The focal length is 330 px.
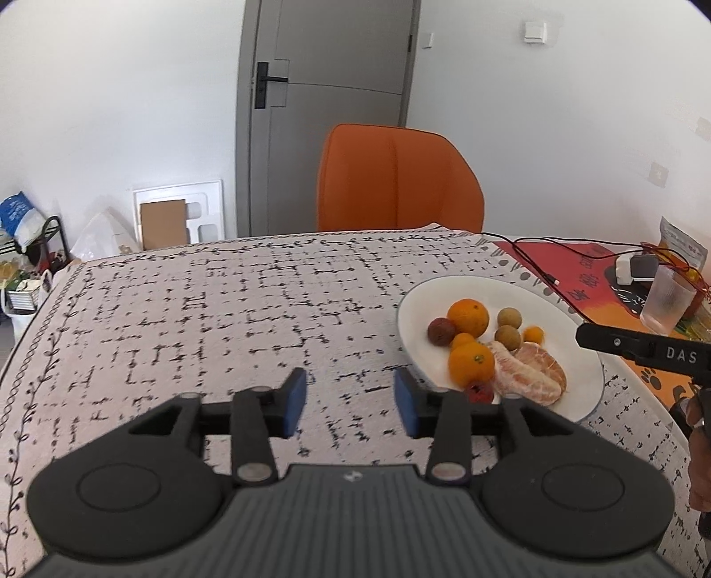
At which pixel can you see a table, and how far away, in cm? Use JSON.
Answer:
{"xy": [222, 302], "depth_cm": 32.5}

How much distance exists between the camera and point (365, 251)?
1.489 ft

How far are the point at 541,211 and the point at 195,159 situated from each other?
1479 millimetres

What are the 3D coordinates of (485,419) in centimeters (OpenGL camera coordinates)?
(4.0, -3.7, -8.9)

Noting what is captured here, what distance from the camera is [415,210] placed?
0.829 meters

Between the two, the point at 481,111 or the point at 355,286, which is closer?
the point at 355,286

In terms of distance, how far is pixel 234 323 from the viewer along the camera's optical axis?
297mm

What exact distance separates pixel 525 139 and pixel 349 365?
1.065m

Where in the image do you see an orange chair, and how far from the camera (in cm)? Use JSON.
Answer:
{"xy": [395, 177], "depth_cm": 78.8}

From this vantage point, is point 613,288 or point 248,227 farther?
point 248,227

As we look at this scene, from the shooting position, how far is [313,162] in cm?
156.1

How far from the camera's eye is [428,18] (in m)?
1.193

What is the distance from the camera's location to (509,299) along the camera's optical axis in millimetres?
338

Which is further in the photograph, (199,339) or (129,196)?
(129,196)

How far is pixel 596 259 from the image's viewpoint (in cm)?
60.0

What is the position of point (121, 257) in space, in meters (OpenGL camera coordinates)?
(-0.332, 0.056, -0.388)

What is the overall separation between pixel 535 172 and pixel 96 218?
71.43 inches

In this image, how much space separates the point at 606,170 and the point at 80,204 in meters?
2.158

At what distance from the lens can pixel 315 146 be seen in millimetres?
1519
